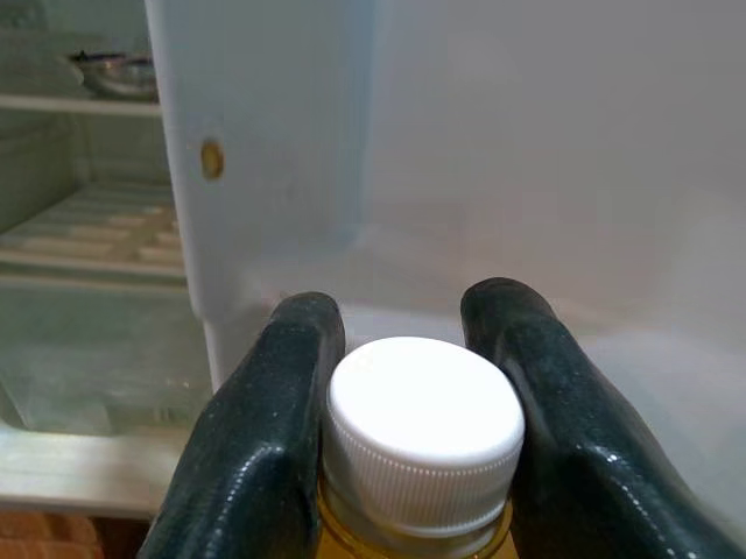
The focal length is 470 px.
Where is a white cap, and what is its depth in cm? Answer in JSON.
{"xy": [423, 424], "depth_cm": 6.1}
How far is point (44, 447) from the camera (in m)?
0.572
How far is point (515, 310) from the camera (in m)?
0.080
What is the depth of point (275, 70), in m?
0.179
